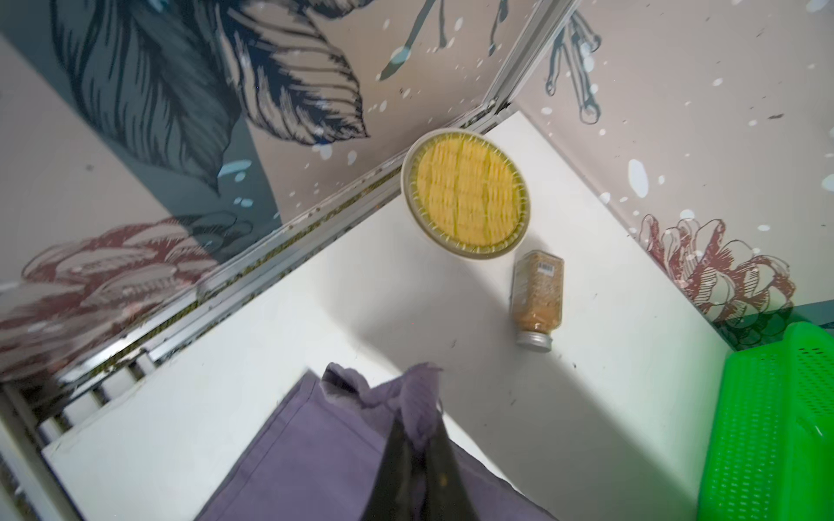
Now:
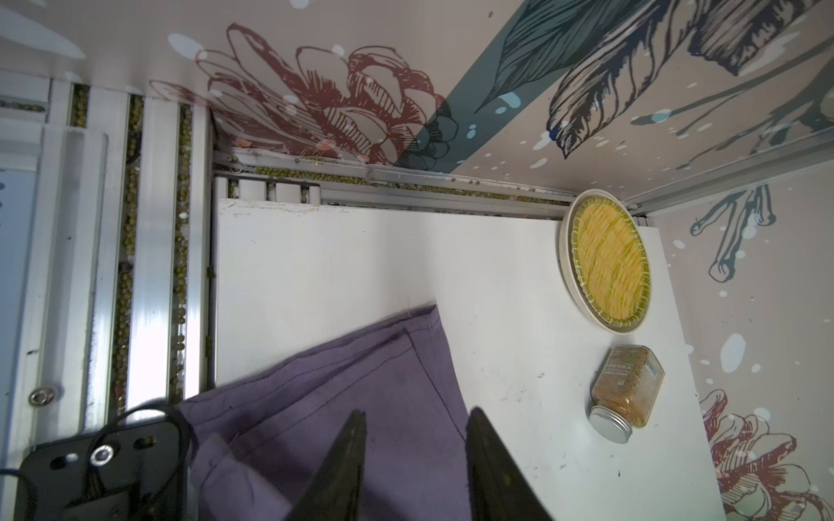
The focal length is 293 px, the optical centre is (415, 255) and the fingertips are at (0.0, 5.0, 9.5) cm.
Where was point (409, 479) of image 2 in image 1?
out of view
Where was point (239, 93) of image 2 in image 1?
out of view
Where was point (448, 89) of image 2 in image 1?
[161, 213]
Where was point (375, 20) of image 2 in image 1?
out of view
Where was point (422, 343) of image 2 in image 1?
[308, 417]
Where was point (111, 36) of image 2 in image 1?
out of view
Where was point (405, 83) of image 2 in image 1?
[115, 242]
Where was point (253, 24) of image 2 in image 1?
out of view
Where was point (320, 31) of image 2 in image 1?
out of view
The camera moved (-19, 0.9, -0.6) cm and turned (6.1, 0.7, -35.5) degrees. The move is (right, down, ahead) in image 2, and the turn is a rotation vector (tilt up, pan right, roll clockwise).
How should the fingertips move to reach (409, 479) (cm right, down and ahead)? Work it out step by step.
In image 1: out of view, so can't triangulate
Estimated depth: about 26.0 cm
Right of the camera: about -0.5 cm
Down from the camera: about 18.7 cm
From the fingertips = (right, down, depth) - fingertips = (-0.5, 18.7, 26.0) - (0.0, 5.0, 9.5) = (-0.5, 13.7, 16.5) cm
Is that point where the fingertips would close? no
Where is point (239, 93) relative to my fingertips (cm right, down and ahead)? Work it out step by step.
In image 1: out of view, so can't triangulate
Estimated depth: about 23.0 cm
Right of the camera: about -13.8 cm
Down from the camera: about -12.0 cm
From the fingertips = (right, down, depth) - fingertips = (-13.8, -12.0, 23.0) - (0.0, 5.0, 9.5) = (-13.8, -17.0, 13.5) cm
Is that point where the fingertips would close? no
